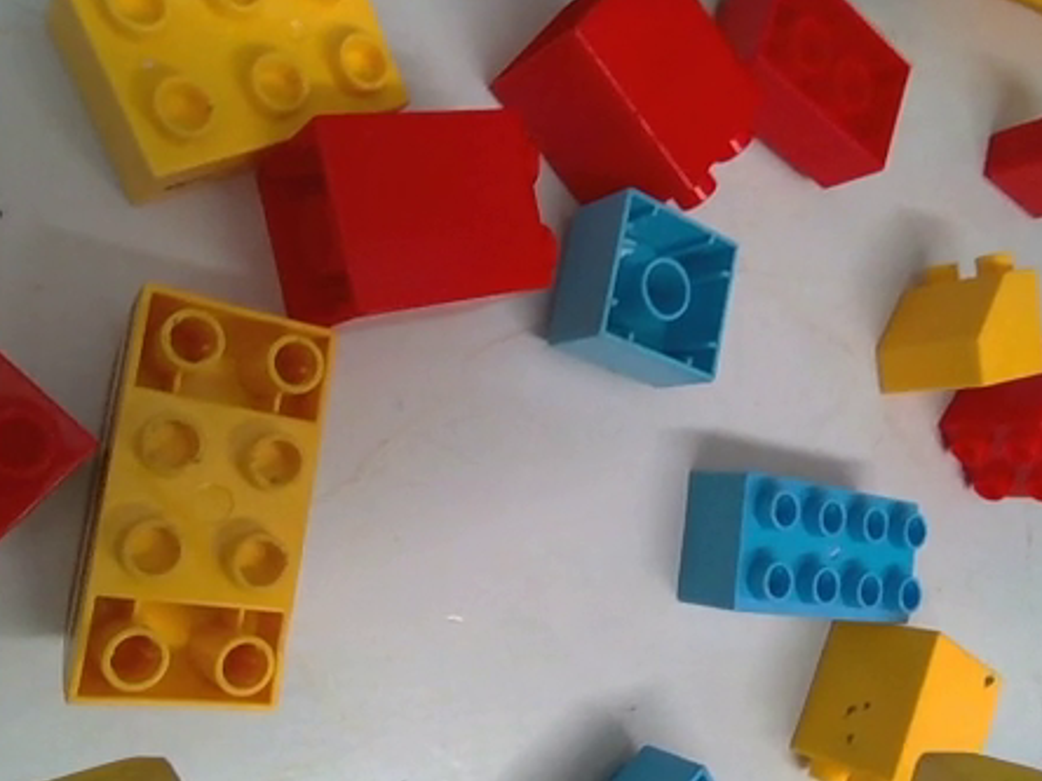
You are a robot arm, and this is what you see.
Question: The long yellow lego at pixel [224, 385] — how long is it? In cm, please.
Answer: 6.2

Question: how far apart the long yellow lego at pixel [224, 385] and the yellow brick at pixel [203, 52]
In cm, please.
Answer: 5.2

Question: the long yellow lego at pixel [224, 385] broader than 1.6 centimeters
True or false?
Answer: True

